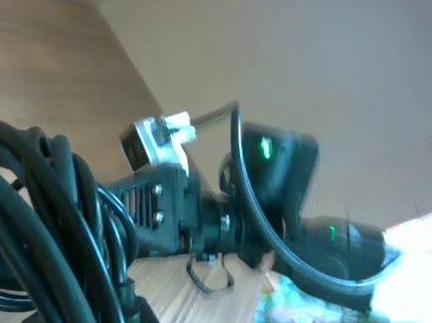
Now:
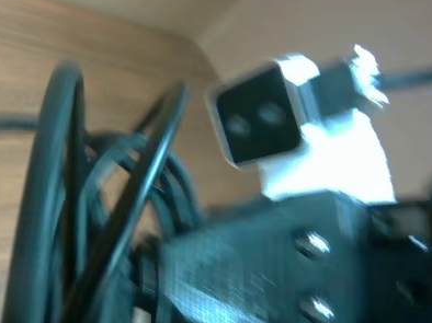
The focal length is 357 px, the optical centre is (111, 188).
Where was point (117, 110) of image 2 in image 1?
[31, 80]
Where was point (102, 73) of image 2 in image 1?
[13, 43]
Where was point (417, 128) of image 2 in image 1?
[276, 93]
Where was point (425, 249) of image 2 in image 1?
moved
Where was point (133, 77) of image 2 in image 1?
[42, 46]
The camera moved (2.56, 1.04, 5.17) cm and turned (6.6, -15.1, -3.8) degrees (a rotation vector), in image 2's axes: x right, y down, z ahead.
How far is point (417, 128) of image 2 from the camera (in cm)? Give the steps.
In image 1: (276, 93)
Lens distortion: too large to triangulate
Depth ~ 59.6 cm
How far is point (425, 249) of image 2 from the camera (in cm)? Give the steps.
In image 1: it moved, so can't triangulate
Depth ~ 10.9 cm
